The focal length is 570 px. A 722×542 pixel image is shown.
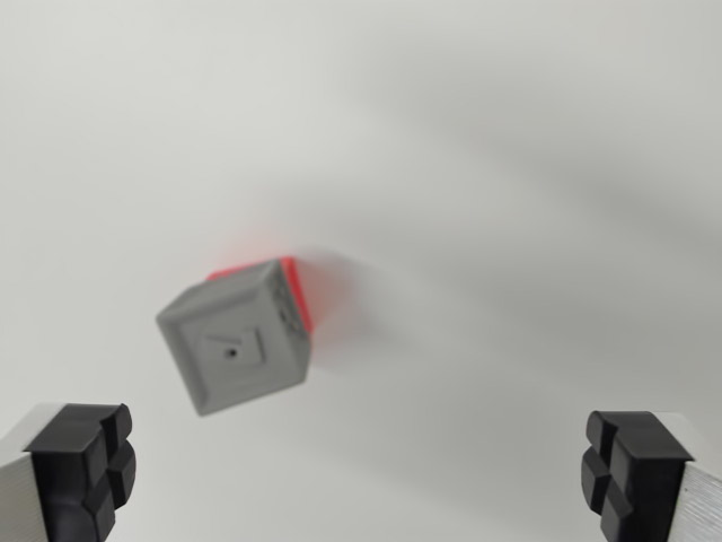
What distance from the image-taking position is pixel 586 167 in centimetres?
34.5

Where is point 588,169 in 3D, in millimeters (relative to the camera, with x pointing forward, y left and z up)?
(345, -131, 62)

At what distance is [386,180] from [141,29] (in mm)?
163

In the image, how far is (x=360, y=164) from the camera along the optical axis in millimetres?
345

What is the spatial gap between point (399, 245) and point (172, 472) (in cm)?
22.6

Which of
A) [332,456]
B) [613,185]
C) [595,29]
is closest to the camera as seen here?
[595,29]

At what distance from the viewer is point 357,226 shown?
0.354 m

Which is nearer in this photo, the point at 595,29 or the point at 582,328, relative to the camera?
the point at 595,29

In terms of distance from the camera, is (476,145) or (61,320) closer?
(476,145)

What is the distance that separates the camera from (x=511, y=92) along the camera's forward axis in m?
0.334

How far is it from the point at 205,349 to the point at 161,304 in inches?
4.76

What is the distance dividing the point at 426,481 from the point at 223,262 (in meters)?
0.206

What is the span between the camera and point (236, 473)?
15.78 inches

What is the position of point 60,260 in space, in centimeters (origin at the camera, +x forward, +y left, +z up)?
(36.2, 19.5, 0.8)

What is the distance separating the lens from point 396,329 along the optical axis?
37.2cm

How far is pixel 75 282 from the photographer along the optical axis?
0.366 meters

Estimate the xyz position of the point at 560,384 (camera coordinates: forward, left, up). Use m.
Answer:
(0.381, -0.126, -0.074)

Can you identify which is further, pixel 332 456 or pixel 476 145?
pixel 332 456

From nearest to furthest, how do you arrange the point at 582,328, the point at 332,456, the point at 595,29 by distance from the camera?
1. the point at 595,29
2. the point at 582,328
3. the point at 332,456

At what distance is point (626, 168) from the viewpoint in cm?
34.5

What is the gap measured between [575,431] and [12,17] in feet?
1.415

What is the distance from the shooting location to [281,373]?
26.7cm

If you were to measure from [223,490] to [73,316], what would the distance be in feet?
0.514
